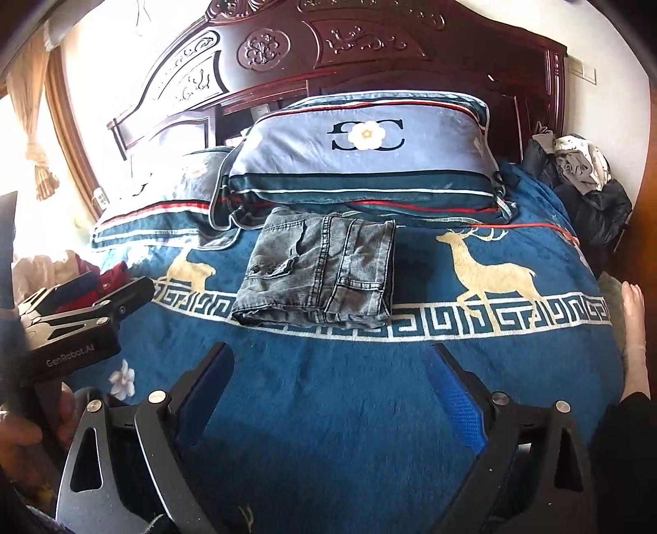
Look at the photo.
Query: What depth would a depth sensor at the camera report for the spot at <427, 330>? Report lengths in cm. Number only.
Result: 30.8
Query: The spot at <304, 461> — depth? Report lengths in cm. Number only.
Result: 20.8
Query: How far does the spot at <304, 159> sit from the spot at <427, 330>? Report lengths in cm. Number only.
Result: 45.4
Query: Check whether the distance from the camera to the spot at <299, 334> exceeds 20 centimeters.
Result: yes
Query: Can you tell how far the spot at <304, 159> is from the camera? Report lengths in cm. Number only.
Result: 54.7
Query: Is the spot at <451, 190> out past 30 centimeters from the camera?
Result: yes
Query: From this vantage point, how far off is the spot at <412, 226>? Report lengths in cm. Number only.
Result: 45.1
